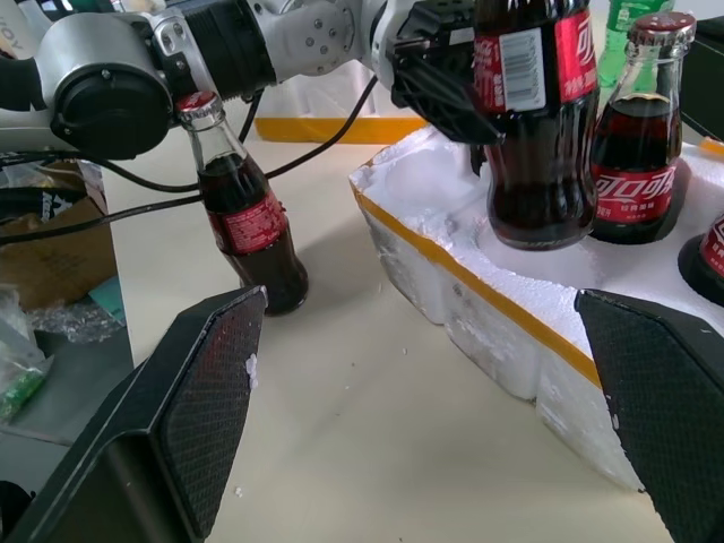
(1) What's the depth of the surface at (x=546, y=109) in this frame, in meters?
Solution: Roughly 0.194 m
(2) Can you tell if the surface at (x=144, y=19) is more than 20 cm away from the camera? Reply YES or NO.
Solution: YES
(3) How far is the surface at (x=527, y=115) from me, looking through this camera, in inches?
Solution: Roughly 7.8 in
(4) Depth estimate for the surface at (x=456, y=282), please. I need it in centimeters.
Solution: Roughly 25.7 cm
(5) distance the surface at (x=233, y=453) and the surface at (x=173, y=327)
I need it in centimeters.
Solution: Roughly 2.5 cm
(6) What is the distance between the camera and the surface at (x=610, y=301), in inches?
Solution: Roughly 3.5 in
